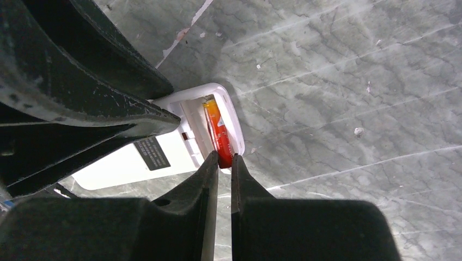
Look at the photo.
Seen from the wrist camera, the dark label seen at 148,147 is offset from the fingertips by 5.1 cm to the left.
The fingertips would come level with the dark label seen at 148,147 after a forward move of 0.9 cm.
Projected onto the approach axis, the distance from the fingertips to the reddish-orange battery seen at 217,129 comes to 1.1 cm.
